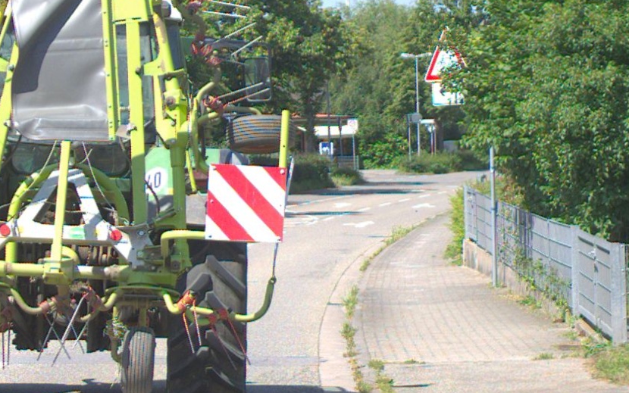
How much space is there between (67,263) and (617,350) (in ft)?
29.2

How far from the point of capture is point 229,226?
13.2 meters

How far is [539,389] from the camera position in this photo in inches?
747

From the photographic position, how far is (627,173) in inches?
1027

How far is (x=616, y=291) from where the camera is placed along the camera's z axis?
948 inches

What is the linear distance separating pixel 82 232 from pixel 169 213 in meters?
1.03

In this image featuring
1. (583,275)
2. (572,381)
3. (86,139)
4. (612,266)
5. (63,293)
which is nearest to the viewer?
(86,139)

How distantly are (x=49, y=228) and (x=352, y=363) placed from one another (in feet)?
28.4

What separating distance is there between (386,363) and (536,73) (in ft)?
26.1

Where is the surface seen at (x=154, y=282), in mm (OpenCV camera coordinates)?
(-886, 473, 14337)

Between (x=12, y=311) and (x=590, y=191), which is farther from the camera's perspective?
(x=590, y=191)

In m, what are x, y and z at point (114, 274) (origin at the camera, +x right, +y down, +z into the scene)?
(-1.24, 0.48, 16.04)

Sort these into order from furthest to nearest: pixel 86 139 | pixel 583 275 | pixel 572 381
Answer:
pixel 583 275
pixel 572 381
pixel 86 139

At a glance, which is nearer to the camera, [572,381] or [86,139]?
[86,139]

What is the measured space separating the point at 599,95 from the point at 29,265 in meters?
11.7

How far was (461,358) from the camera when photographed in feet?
74.5

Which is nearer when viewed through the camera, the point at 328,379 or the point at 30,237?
the point at 30,237

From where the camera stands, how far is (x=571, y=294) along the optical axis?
28.8m

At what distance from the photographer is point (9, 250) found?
47.0 feet

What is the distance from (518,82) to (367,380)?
898 centimetres

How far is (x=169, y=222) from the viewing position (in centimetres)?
1527

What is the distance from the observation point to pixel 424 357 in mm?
23050

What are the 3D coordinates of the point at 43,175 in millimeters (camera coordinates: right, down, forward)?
(-1696, -133, 16205)
